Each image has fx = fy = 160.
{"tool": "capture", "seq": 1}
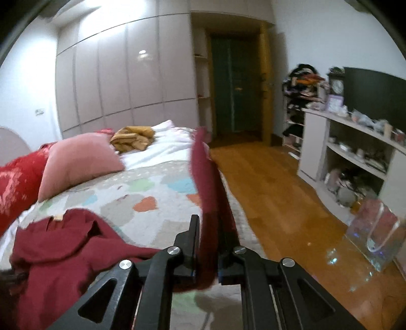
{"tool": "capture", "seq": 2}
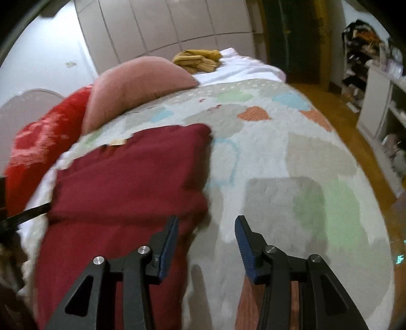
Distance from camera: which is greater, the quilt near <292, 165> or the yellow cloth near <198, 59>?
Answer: the yellow cloth
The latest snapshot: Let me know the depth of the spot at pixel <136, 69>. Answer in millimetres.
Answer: 385 mm
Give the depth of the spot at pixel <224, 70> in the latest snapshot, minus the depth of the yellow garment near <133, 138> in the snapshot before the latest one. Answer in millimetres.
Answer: -221 mm
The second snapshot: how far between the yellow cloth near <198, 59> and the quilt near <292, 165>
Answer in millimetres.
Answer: 687 mm
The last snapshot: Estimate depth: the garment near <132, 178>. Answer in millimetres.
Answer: 202 mm
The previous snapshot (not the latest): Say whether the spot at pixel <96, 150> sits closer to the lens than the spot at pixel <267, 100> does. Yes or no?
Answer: yes
